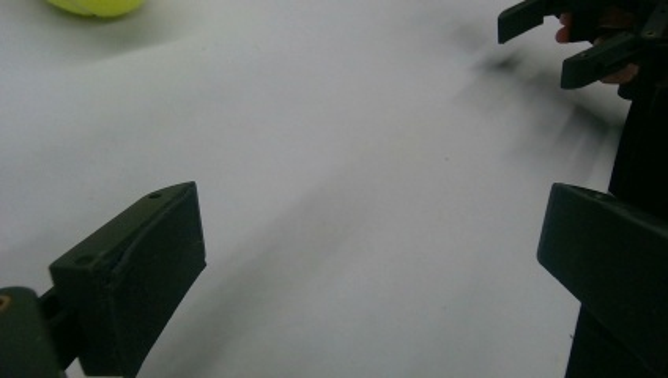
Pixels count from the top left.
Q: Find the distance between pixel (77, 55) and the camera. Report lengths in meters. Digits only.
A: 0.17
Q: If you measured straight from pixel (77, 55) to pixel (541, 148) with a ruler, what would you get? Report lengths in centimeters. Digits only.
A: 31
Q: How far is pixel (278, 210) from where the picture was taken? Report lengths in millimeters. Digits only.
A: 162
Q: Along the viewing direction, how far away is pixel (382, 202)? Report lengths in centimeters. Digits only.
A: 19
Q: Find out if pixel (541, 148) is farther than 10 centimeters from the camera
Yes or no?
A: yes
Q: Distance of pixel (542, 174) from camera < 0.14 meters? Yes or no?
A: no
